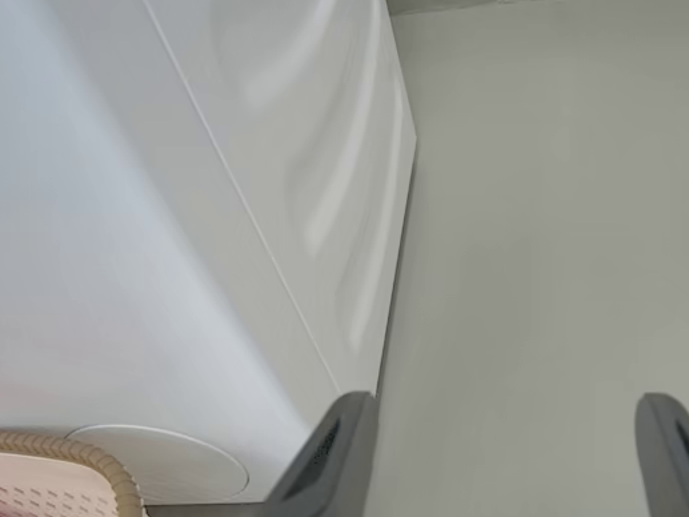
- depth of pixel <388, 113>
- 641 mm
- Checking: how far is pixel <191, 232> from my camera right now?
- 287 mm
- Is it pixel <160, 333> or pixel <307, 176> that's closer to the camera?
- pixel <160, 333>
- What is the distance between pixel <41, 471> and pixel <173, 19>, measured point to point?
- 269 mm
